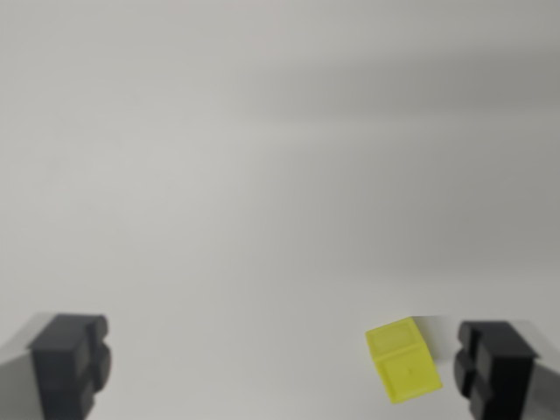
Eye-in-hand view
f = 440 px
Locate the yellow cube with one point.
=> x=402, y=360
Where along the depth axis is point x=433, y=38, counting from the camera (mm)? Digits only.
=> 424
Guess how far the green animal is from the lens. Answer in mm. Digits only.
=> Green animal not found.
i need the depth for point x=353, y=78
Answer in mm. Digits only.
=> 434
